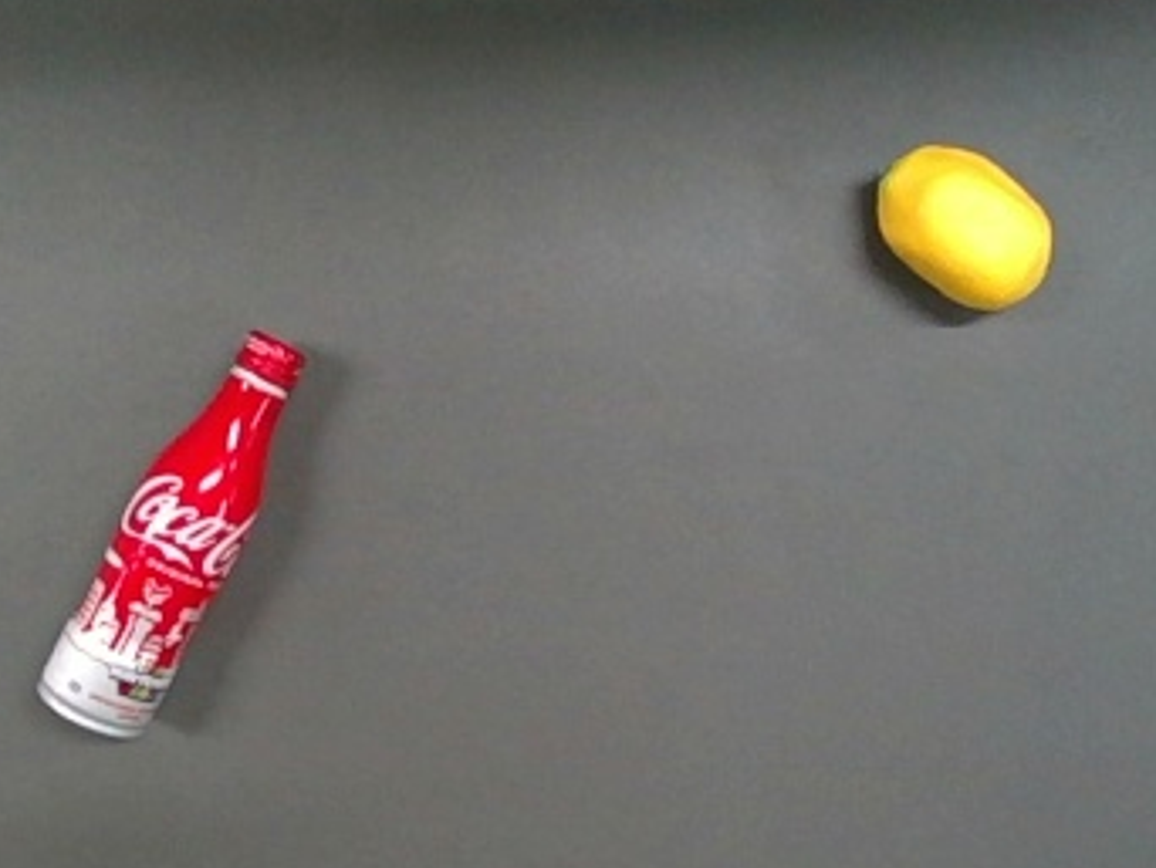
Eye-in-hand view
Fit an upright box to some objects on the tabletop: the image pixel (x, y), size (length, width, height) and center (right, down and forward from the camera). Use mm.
1. yellow lemon: [954, 217]; [78, 54, 39]; [163, -89, 597] mm
2. red coca-cola bottle: [184, 525]; [190, 52, 39]; [-174, 45, 567] mm

